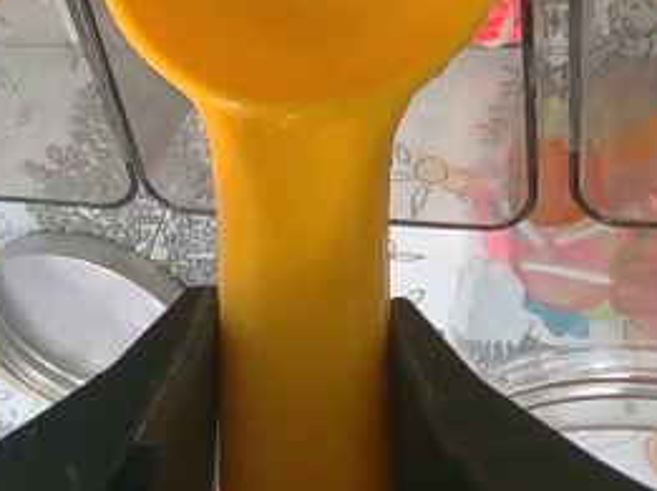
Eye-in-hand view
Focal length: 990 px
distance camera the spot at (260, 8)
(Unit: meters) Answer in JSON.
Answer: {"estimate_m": 0.134}
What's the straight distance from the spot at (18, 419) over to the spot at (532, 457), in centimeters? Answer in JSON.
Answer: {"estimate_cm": 34.8}
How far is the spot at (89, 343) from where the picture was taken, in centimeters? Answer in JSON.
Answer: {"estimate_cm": 35.0}
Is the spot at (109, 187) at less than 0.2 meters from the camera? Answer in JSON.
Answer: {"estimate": false}
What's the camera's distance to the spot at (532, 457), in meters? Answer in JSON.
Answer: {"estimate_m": 0.085}
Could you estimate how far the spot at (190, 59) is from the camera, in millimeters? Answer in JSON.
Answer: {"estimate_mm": 130}
